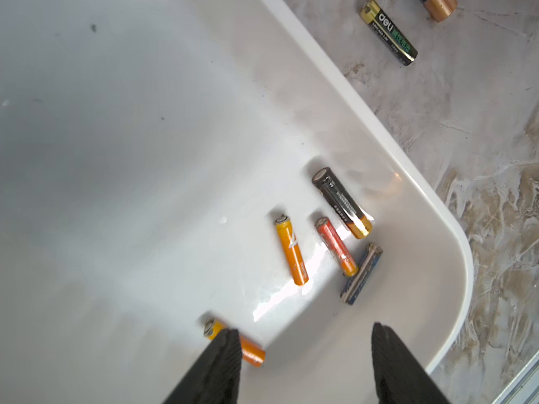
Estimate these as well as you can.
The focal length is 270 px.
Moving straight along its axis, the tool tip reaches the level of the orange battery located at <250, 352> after 5.1 cm.
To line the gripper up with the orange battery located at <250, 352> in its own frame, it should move 3.8 cm to the left and 8.3 cm down.
